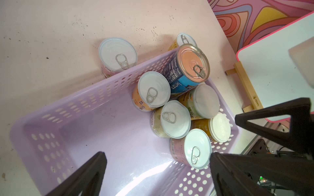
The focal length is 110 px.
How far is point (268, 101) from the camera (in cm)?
38.9
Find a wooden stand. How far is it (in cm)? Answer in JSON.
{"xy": [249, 86], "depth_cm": 40.2}
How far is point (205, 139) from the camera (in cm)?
24.7
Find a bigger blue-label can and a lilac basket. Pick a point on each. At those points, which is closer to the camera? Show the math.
Bigger blue-label can: pixel (185, 73), depth: about 21.3 cm
Lilac basket: pixel (81, 105), depth: about 18.2 cm
Compare the depths: 18.2 < 21.3
Closer to the camera: lilac basket
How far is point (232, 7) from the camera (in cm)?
56.1
